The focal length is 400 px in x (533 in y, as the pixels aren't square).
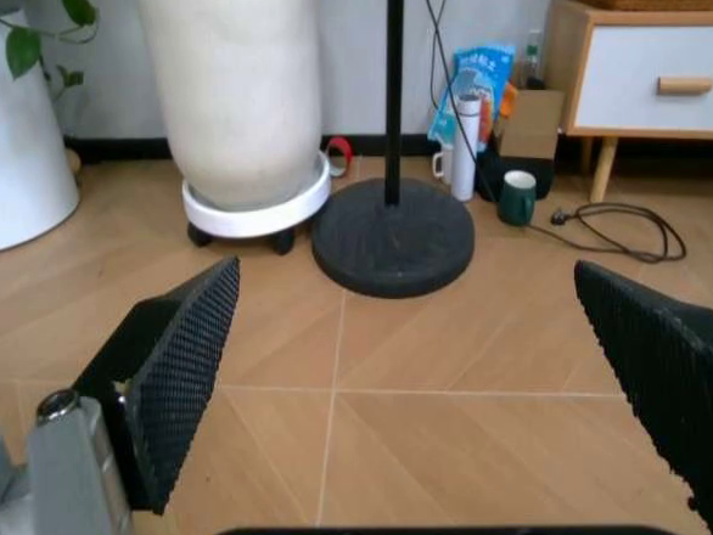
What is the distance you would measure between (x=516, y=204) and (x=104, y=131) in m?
1.438

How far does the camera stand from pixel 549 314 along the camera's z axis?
2.702 feet

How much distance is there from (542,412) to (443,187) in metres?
0.671

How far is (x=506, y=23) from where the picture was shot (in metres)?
1.218

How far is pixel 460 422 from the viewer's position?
0.657m

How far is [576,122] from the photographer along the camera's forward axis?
3.315 ft

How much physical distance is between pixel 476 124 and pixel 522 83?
253 millimetres

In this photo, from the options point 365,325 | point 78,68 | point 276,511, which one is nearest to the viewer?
point 276,511

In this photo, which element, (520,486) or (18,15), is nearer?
(520,486)

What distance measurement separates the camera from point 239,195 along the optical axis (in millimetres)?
929

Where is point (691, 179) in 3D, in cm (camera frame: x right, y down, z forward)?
(105.5, -20.8, 119.5)

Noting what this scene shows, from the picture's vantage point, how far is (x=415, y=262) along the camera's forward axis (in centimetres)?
89.2

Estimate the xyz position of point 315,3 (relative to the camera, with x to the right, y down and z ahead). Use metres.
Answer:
(-0.092, -0.454, 0.895)

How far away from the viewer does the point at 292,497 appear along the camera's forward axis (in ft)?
1.912

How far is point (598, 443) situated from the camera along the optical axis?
0.618 m

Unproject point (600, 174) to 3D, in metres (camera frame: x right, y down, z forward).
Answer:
(0.692, -0.197, 1.087)

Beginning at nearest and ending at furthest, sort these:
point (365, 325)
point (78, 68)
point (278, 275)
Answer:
point (365, 325) → point (278, 275) → point (78, 68)

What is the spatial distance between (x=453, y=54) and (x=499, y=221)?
0.471 m

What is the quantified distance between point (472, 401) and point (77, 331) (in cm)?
82.1

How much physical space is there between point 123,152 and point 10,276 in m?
0.571

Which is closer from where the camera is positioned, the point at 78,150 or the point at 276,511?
the point at 276,511

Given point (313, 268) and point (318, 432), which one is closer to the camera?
point (318, 432)

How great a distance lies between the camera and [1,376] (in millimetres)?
771
